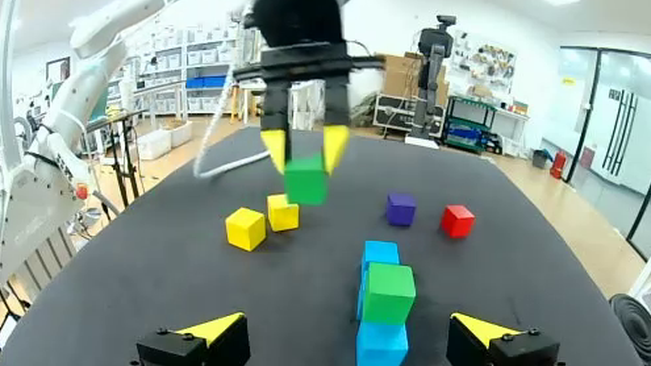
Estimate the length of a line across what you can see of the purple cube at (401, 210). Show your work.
Actual size ≈ 4.1 cm
Edge pixels: (401, 194), (401, 227)
Apparent size = 227 - 194 = 33 px
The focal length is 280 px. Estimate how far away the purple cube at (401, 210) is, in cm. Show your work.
Depth = focal length × actual size / apparent size = 280 × 4.1 / 33 = 34.8 cm
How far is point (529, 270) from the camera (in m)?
0.297
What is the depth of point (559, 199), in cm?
278.7
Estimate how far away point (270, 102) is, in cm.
21.2
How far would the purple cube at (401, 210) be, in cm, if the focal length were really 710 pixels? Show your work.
Depth = focal length × actual size / apparent size = 710 × 4.1 / 33 = 88.2 cm
